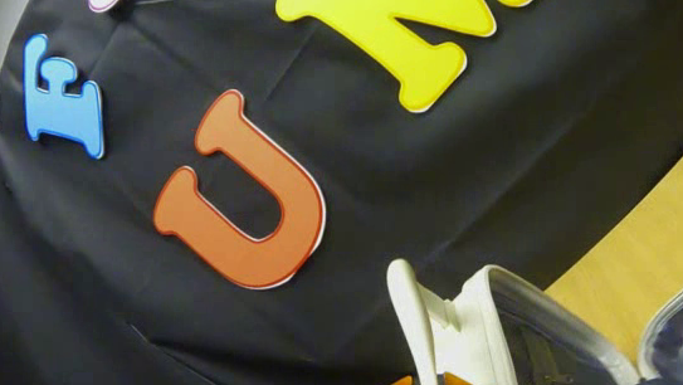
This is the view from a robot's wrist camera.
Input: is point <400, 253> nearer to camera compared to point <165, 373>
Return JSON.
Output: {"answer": true}
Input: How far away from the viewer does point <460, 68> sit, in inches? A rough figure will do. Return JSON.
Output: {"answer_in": 19}
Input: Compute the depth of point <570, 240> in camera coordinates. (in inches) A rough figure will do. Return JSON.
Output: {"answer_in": 20}
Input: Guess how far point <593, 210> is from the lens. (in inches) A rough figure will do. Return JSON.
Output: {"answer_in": 19}
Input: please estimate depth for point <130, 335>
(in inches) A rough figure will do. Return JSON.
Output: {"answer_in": 28}
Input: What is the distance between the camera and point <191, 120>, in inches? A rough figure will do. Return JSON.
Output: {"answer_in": 25}
